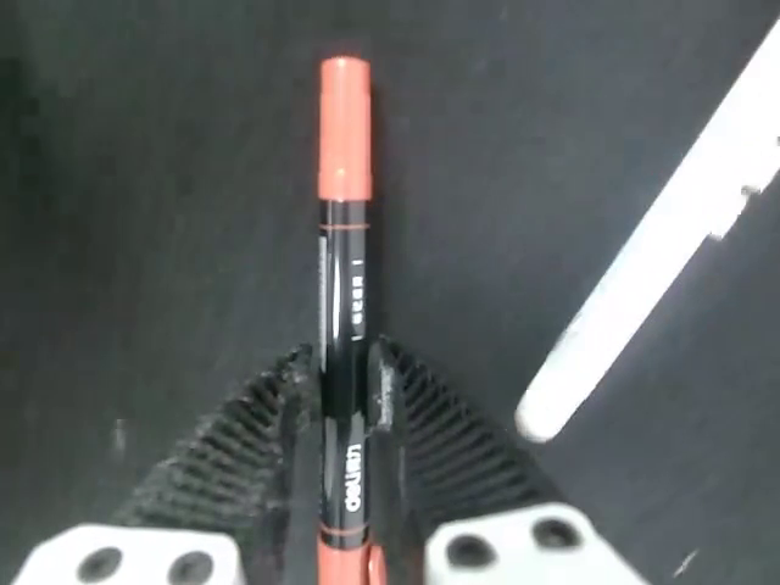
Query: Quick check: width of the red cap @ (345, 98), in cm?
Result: My estimate is 1.1 centimeters.
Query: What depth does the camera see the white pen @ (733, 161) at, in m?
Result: Approximately 0.123 meters.
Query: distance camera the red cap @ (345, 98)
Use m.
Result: 0.116 meters from the camera.
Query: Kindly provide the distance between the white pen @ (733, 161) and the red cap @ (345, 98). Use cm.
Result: I'd say 8.7 centimeters.
